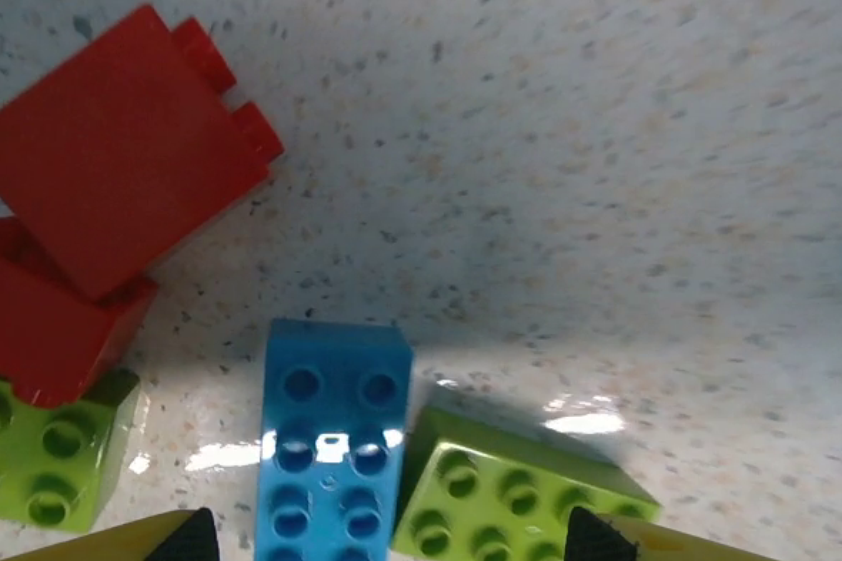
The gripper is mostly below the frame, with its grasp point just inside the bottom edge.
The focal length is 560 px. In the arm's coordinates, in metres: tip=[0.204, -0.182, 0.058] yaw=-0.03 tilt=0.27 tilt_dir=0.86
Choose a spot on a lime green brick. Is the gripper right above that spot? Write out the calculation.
Lime green brick: pixel (521, 494)
Where the gripper would land: (371, 461)
Offset right in the image ≈ 0.036 m
Offset up in the image ≈ -0.013 m
Image right, in the arm's axes = (cos(yaw), sin(yaw)) = (cos(-0.03), sin(-0.03)) = (1.000, -0.030)
Image up, in the arm's axes = (-sin(yaw), cos(yaw)) = (0.030, 1.000)
Move = offset right × image right + offset up × image up = 0.036 × (1.000, -0.030) + (-0.013) × (0.030, 1.000) = (0.036, -0.014) m
New position = tip + move = (0.204, -0.182) + (0.036, -0.014) = (0.240, -0.196) m
Length of the move = √(0.036² + (-0.014)²) = 0.039 m
Lined up (within 0.02 m)? 0.039 ≥ 0.02, so no
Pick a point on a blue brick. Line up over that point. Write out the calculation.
Blue brick: pixel (328, 458)
Where the gripper would land: (371, 461)
Offset right in the image ≈ -0.009 m
Offset up in the image ≈ 0.000 m
Image right, in the arm's axes = (cos(yaw), sin(yaw)) = (cos(-0.03), sin(-0.03)) = (1.000, -0.030)
Image up, in the arm's axes = (-sin(yaw), cos(yaw)) = (0.030, 1.000)
Move = offset right × image right + offset up × image up = -0.009 × (1.000, -0.030) + 0.000 × (0.030, 1.000) = (-0.009, 0.000) m
New position = tip + move = (0.204, -0.182) + (-0.009, 0.000) = (0.195, -0.182) m
Length of the move = √((-0.009)² + 0.000²) = 0.009 m
Lined up already (within 0.02 m)? 0.009 < 0.02, so yes
